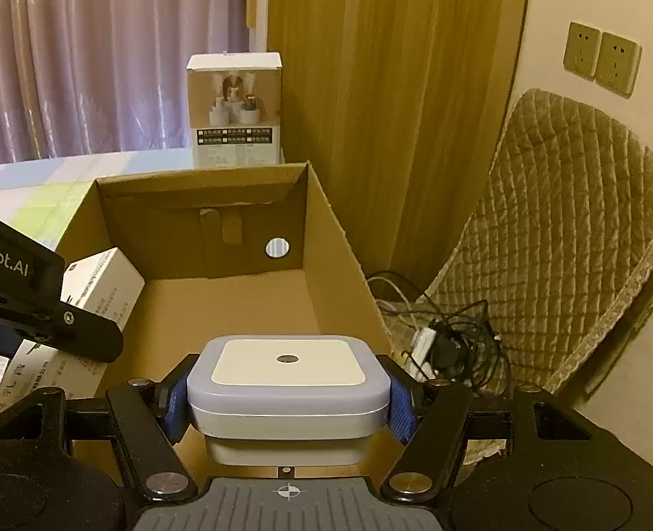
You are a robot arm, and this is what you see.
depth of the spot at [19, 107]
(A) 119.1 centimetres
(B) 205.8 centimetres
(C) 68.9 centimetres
A

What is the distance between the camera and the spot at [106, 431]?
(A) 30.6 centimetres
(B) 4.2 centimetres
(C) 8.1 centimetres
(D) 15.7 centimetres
C

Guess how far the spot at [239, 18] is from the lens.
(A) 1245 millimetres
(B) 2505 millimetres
A

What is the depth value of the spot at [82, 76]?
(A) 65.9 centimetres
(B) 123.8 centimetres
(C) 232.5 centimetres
B

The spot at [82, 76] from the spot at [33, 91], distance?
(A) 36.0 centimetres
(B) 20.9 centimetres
B

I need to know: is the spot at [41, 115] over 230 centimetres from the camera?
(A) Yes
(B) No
B

